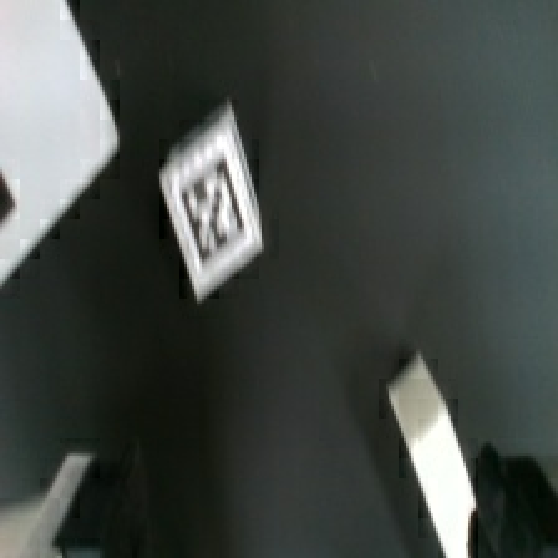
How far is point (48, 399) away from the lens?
20.1 cm

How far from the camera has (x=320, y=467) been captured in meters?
0.22

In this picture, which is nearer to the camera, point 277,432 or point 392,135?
point 392,135

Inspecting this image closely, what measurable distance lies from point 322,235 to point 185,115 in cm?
7.3

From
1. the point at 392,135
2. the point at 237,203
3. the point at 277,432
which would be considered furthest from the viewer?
the point at 277,432

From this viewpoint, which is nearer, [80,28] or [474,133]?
[80,28]

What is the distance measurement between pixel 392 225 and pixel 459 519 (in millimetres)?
92

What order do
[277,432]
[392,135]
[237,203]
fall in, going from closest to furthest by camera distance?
[237,203], [392,135], [277,432]

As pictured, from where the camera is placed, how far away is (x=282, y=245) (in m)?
0.20

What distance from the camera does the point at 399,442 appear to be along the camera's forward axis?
8.90 inches

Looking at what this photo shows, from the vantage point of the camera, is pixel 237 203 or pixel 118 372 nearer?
pixel 237 203

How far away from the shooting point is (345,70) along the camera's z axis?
0.18m

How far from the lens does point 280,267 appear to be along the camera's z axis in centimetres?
20.0

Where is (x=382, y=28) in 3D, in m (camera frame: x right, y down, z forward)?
(0.046, -0.064, 0.182)

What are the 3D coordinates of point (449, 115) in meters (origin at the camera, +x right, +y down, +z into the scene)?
(0.081, -0.044, 0.193)

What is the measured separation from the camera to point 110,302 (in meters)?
0.20

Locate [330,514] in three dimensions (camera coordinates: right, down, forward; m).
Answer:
(0.028, 0.079, 0.231)

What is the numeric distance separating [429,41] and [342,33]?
0.04 m

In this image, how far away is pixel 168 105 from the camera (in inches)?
7.07

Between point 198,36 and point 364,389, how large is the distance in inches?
5.26

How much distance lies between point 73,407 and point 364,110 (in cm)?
16.9

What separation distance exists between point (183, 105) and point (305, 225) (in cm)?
6.6

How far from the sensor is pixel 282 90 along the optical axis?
183 mm
